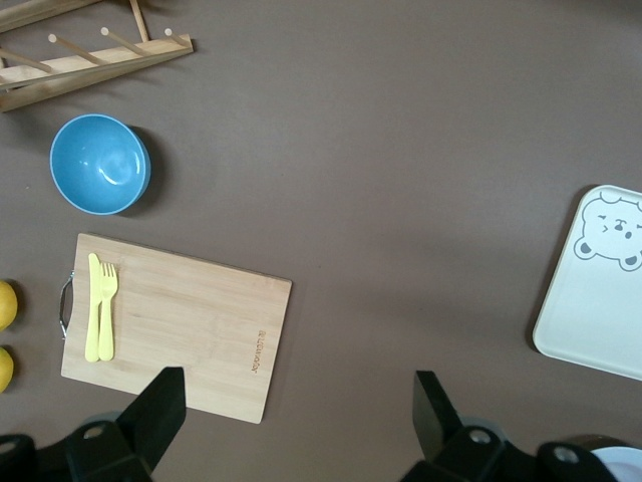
How far back from the lens is the surface at x=624, y=461, in millimeters?
=> Measured from the camera, the surface at x=624, y=461 is 599 millimeters away.
Along the viewing direction, how far away is the surface at x=174, y=410, in millimeters?
=> Relative to the camera, the surface at x=174, y=410 sits at a depth of 141 millimeters.
How far does the surface at x=542, y=298 lie from the point of view of this shot, in millimeters?
=> Seen from the camera, the surface at x=542, y=298 lies at a depth of 584 millimeters.
What depth does the camera see the surface at x=390, y=388 at, in millimeters?
=> The distance between the lens and the surface at x=390, y=388 is 613 millimeters.
What depth does the camera see the surface at x=603, y=64 at, in millimeters?
=> Along the camera's viewing axis, the surface at x=603, y=64 is 534 millimeters out.
The surface at x=33, y=53 — depth, in millimeters?
=> The distance from the camera to the surface at x=33, y=53 is 560 millimeters.
